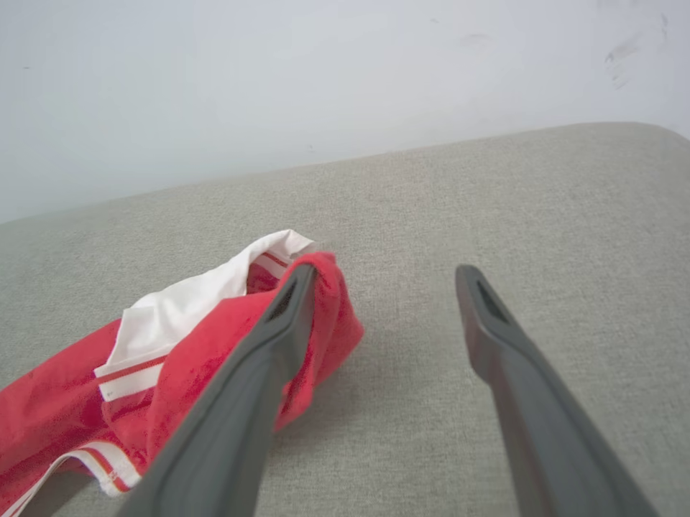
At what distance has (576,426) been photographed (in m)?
0.058

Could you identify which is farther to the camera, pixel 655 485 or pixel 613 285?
pixel 613 285

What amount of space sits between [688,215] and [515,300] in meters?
0.170

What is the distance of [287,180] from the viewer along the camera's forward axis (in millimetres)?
428

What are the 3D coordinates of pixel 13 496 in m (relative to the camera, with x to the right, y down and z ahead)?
(-0.191, 0.137, 0.208)

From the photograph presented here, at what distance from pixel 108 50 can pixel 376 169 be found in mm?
440

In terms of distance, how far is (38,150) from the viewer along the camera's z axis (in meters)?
0.652

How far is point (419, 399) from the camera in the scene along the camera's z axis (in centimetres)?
20.4

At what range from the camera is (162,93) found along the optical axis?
55.6 cm

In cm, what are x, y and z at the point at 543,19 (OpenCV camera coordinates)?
(26.1, -31.7, 42.7)

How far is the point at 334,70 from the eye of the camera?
1.660 feet

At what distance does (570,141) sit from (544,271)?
20.3 cm

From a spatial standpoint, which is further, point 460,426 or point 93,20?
point 93,20

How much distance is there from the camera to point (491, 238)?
27.3 centimetres

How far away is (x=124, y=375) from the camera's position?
0.192m

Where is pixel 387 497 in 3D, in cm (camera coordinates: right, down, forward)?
(2.2, 12.4, 17.9)

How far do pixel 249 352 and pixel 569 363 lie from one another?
0.648 feet

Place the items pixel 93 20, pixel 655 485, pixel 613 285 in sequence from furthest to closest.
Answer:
pixel 93 20 → pixel 613 285 → pixel 655 485

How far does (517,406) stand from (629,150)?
38.6 cm

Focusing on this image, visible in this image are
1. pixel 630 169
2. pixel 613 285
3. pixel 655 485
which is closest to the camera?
pixel 655 485

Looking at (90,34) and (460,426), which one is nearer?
(460,426)

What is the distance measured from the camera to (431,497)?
6.86 inches

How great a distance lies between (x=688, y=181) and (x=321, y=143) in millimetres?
481
